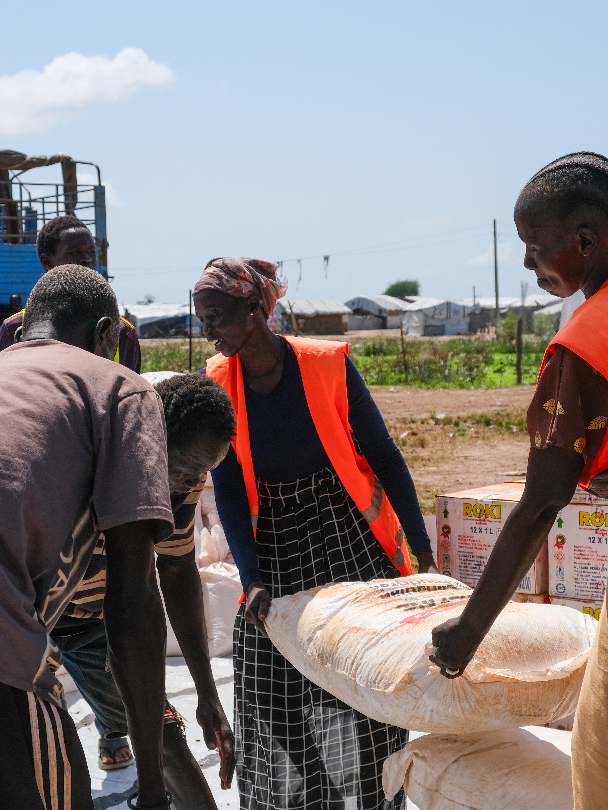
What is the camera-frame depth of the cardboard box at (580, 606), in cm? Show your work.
Edge pixels: (550, 602), (601, 610)
Actual size parallel to the image plane ~ 15.7 cm
Size in the image = sqrt((601 - 550)**2 + (610 - 602)**2) = 52 px
Focal length ~ 980 px
Depth = focal length * actual size / size in the image = 980 * 15.7 / 52 = 295.9 cm
